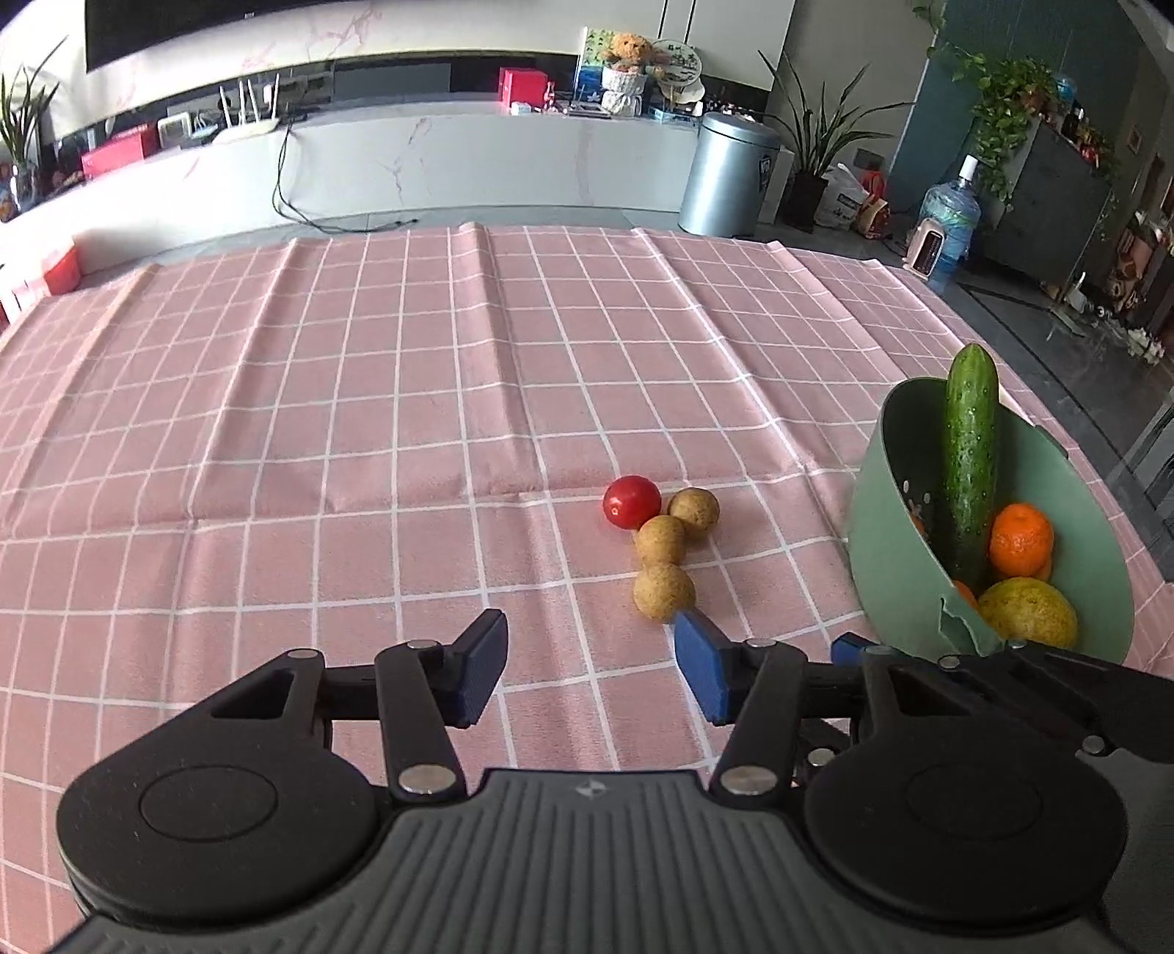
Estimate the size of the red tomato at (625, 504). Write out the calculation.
Real span ≈ 2.8 cm
Edge pixels: (607, 518), (654, 484)
Span in the image = √((654 − 607)² + (518 − 484)²) = 58 px
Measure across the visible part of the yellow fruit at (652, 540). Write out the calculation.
Real span ≈ 2.3 cm
Edge pixels: (635, 540), (685, 540)
Span in the image = 685 − 635 = 50 px
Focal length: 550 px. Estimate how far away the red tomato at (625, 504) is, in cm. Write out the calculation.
Distance = focal length × real span ÷ span in the image = 550 × 2.8 ÷ 58 = 26.6 cm
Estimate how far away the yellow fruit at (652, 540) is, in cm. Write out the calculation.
Distance = focal length × real span ÷ span in the image = 550 × 2.3 ÷ 50 = 25.3 cm
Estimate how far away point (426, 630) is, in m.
0.221
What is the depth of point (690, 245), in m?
0.521
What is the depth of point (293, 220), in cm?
131.4
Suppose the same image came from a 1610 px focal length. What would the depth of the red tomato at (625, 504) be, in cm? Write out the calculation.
Distance = focal length × real span ÷ span in the image = 1610 × 2.8 ÷ 58 = 77.7 cm
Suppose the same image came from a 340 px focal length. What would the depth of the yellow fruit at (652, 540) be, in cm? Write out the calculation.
Distance = focal length × real span ÷ span in the image = 340 × 2.3 ÷ 50 = 15.6 cm
